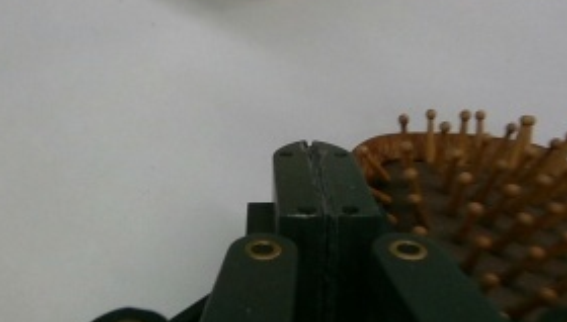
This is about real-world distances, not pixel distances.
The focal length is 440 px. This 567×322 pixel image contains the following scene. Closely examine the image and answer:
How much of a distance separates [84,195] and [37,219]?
0.015m

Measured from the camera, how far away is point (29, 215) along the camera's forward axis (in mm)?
133

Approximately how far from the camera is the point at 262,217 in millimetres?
89

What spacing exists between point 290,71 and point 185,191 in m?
0.064

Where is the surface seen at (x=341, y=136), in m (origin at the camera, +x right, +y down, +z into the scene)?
(0.021, -0.009, 0.159)

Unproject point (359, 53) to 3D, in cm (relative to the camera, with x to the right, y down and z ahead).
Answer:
(3.1, -4.4, 18.2)

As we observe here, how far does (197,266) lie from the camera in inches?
5.13

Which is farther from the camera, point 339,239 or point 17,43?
point 17,43

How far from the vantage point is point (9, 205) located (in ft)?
0.438

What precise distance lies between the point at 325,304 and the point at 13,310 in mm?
92

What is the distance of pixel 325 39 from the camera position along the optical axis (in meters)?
0.184

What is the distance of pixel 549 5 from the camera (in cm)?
21.1

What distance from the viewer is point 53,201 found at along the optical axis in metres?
0.136

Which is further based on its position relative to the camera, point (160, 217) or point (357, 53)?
point (357, 53)

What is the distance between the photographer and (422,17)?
197mm

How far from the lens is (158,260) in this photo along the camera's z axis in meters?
0.130

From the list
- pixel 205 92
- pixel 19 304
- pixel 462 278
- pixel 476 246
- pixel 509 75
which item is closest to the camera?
pixel 462 278

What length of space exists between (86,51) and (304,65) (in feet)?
0.281

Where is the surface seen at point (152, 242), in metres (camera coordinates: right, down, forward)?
(-0.039, 0.024, 0.133)

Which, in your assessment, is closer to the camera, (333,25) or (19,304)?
(19,304)

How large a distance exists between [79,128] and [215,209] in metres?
0.056

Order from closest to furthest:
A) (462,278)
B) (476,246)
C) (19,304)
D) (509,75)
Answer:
(462,278) < (476,246) < (19,304) < (509,75)

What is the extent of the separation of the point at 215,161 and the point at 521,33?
15.0 cm
